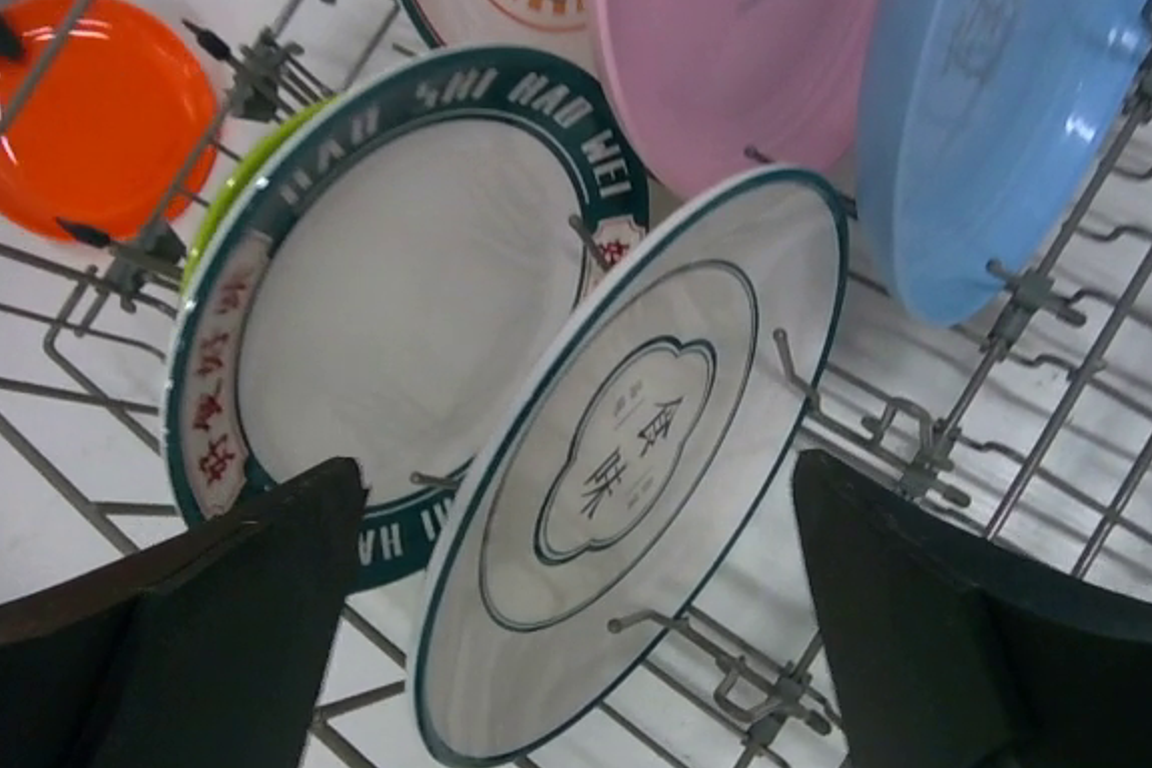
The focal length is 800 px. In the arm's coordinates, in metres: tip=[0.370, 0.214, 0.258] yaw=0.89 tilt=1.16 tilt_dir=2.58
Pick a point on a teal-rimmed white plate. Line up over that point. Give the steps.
Teal-rimmed white plate: at (632, 460)
Going straight down, the gripper lands at: (712, 530)
Gap right in the picture ≈ -0.011 m
Gap up in the picture ≈ 0.015 m
Picture right, in the arm's axes = (cos(yaw), sin(yaw)) = (cos(0.89), sin(0.89)) = (0.629, 0.777)
Picture up, in the arm's axes = (-sin(yaw), cos(yaw)) = (-0.777, 0.629)
Move = gap right × picture right + gap up × picture up = -0.011 × (0.629, 0.777) + 0.015 × (-0.777, 0.629) = (-0.019, 0.001) m
Goal = tip + move = (0.370, 0.214) + (-0.019, 0.001) = (0.351, 0.215) m
Distance to move = √((-0.019)² + 0.001²) = 0.019 m
Already lined up (within 0.02 m)? 0.019 < 0.02, so yes
